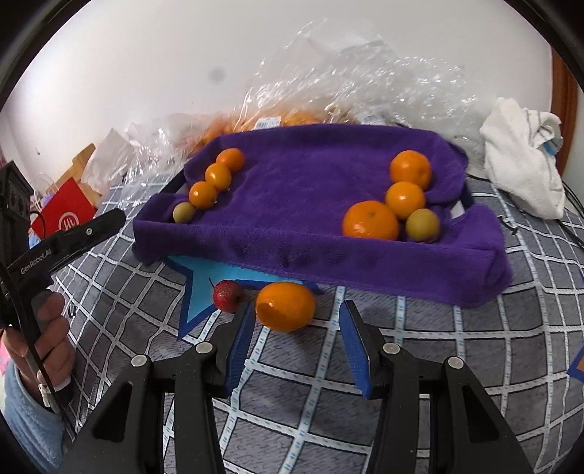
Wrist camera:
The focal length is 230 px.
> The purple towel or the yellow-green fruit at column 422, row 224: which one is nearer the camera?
The yellow-green fruit.
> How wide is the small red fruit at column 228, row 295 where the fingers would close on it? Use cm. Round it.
2 cm.
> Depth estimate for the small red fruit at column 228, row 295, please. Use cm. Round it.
15 cm.
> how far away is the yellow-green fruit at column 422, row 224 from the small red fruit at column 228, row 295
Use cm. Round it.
15 cm.
